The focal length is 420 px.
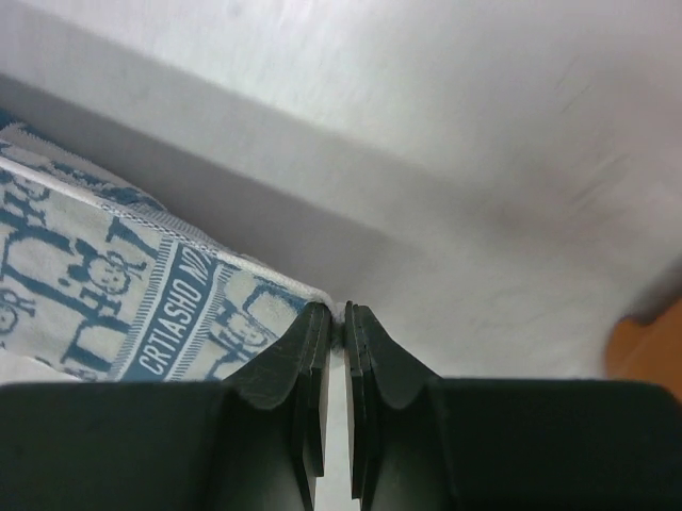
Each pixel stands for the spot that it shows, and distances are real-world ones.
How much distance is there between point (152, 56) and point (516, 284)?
0.21 meters

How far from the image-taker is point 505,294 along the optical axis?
22.5 cm

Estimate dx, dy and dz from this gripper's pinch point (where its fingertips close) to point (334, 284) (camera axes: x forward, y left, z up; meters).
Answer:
(0.084, 0.000, 0.002)

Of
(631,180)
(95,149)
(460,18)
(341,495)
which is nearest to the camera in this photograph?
(460,18)

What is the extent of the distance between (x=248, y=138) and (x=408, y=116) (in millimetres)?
76

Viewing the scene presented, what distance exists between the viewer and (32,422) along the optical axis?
0.03 metres

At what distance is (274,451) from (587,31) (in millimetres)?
194

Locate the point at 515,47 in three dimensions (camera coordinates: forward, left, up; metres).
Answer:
(0.171, -0.073, 0.085)

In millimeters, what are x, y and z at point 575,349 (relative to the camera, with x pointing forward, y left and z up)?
(237, -135, -54)

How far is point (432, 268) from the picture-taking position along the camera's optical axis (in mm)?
223

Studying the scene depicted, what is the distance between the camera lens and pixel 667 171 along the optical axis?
0.19 metres

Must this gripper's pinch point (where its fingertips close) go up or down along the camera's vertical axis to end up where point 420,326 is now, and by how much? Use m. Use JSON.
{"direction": "down", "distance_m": 0.023}

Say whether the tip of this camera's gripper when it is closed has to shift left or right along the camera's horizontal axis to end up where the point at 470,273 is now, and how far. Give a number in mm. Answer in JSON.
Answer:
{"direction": "right", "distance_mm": 73}

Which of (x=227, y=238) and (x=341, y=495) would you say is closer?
(x=227, y=238)

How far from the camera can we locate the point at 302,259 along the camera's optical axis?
228mm

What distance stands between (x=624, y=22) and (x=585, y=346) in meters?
0.16

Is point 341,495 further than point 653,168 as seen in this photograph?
Yes

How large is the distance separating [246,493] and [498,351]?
23.2 centimetres

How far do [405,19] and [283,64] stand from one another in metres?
0.05

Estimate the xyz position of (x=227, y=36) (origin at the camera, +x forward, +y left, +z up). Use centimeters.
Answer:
(18.0, 4.8, 9.4)

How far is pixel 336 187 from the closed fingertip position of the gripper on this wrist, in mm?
78

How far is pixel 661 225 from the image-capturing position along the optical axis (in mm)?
199

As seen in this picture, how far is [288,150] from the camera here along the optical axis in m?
0.20

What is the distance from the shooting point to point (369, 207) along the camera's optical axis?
0.21 meters

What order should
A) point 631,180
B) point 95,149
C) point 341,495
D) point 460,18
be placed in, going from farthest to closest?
point 341,495, point 95,149, point 631,180, point 460,18

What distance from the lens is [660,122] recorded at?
0.18 meters
